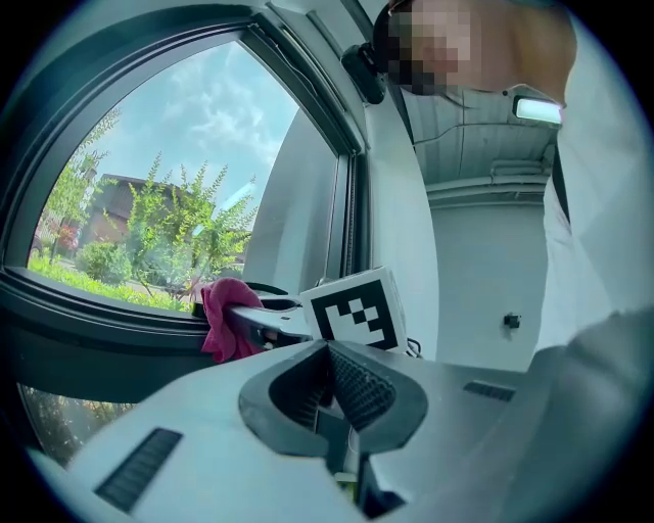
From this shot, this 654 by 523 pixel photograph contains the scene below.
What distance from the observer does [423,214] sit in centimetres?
46.0

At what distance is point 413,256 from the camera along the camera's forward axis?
452mm

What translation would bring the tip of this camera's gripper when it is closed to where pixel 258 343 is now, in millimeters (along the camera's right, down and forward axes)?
(-70, 22, 17)

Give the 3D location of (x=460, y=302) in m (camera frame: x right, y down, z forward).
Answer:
(1.526, 0.447, 1.369)

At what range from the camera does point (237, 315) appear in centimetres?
13.6

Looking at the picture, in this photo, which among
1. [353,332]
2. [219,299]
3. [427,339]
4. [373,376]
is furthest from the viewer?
[427,339]

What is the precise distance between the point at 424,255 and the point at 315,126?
0.67 meters

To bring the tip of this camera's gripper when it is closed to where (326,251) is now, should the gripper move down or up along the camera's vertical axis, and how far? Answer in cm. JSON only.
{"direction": "up", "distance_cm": 9.4}

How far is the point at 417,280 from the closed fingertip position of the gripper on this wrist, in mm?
421

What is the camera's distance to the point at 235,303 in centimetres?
15.7

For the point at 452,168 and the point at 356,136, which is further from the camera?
the point at 452,168

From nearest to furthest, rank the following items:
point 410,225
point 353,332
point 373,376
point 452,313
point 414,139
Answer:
1. point 373,376
2. point 353,332
3. point 410,225
4. point 414,139
5. point 452,313

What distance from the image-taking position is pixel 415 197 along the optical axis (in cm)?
48.9

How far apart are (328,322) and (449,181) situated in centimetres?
227.1

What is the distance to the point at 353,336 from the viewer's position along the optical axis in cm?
9.3

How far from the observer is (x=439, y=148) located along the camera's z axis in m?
1.12

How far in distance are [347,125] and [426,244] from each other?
22.33 inches

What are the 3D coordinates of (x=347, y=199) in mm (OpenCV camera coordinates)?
(90, -246, 563)

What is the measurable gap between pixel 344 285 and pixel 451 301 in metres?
1.99

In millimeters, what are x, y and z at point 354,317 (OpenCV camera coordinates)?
(19, 34, 94)

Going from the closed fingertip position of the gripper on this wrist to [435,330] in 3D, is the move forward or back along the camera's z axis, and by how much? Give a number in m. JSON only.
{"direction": "forward", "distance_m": 0.248}

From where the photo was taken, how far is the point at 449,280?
1.50m

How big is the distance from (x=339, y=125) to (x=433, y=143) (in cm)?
132.6

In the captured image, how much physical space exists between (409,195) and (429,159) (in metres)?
1.41

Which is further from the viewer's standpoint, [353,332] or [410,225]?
[410,225]

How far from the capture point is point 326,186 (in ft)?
2.05

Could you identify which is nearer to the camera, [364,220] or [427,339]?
[427,339]
